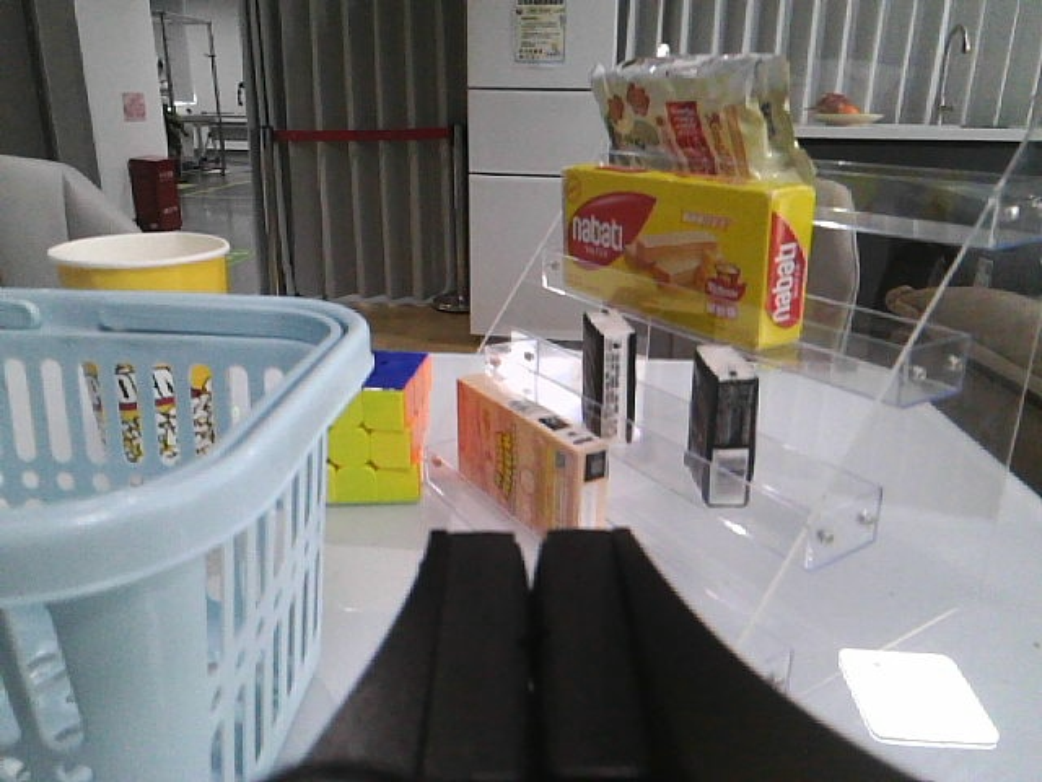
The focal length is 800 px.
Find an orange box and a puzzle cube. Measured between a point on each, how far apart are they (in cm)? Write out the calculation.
Orange box: at (700, 253), depth ≈ 48.4 cm
Puzzle cube: at (375, 463), depth ≈ 57.6 cm
Gap across the image ≈ 25.3 cm
Depth gap = 57.6 - 48.4 = 9.2 cm
Distance = √(gap across the image² + depth gap²) = √(25.3² + 9.2²) = 26.9 cm
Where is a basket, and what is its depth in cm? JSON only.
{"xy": [160, 561], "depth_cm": 20.9}
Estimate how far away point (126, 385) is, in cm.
40.5
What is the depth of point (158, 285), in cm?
54.0
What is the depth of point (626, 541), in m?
0.109
